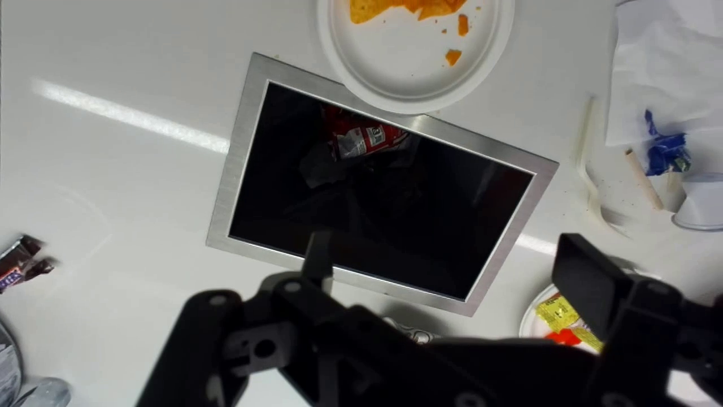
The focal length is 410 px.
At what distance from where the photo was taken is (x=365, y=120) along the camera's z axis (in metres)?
0.361

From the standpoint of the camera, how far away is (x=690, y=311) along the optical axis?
111 millimetres

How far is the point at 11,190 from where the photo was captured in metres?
0.372

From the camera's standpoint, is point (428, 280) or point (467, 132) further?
point (428, 280)

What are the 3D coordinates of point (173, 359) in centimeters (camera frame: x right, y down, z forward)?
(-4.0, 3.2, 8.7)

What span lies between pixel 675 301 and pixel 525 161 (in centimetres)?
29.0

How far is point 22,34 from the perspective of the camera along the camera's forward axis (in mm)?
319

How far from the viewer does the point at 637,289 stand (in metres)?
0.117

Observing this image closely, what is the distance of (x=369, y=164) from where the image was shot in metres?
0.383

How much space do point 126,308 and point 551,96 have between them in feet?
1.525

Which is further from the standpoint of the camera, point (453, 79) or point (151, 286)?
point (151, 286)

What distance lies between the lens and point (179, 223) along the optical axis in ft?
1.289

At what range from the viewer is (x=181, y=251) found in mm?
406

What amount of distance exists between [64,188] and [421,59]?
13.23 inches

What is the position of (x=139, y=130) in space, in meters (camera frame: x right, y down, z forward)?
(-0.192, -0.063, 0.354)

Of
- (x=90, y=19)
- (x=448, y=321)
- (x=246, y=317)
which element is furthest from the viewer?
(x=448, y=321)

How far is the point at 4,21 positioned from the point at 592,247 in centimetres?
42.1

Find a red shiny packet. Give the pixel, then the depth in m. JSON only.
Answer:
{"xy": [370, 139], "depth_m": 0.370}

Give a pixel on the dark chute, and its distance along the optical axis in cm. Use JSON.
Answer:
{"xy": [239, 152], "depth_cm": 36.6}
